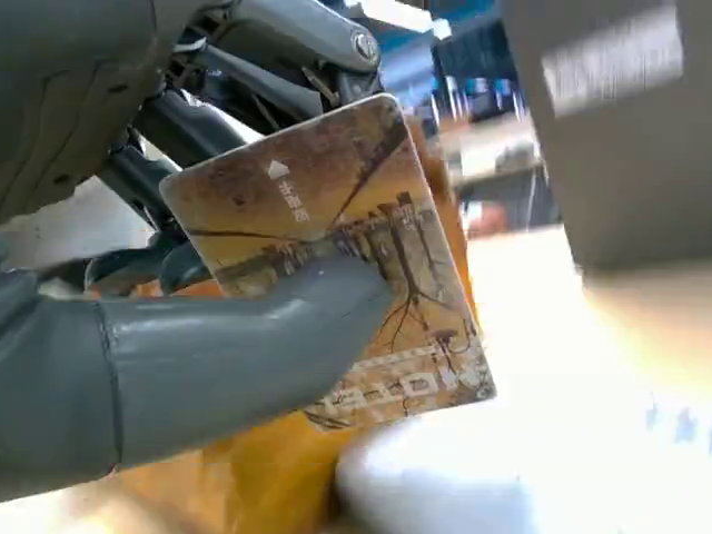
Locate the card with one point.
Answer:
[357, 178]

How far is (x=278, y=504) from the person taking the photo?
0.158 m

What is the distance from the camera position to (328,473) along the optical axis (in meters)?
0.173

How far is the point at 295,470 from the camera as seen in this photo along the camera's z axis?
16.3cm

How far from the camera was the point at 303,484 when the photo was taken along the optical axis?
0.541 feet
